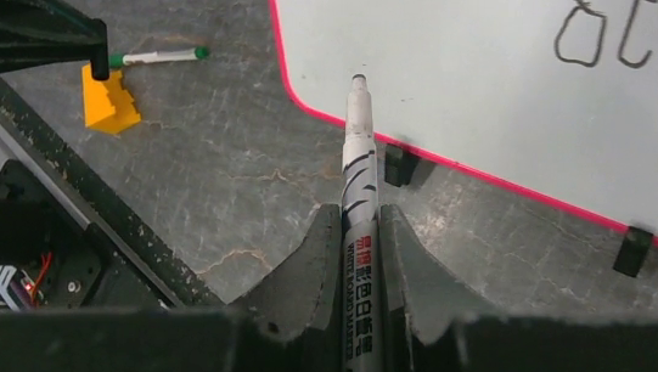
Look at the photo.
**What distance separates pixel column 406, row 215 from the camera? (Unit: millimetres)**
369 mm

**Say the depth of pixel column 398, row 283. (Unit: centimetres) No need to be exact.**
9 cm

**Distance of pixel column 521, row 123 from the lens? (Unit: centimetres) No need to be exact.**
28 cm

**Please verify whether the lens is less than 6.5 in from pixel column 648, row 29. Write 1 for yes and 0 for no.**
0

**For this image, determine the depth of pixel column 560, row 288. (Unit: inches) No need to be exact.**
12 in

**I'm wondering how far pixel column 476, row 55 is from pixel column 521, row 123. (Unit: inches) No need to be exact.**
2 in

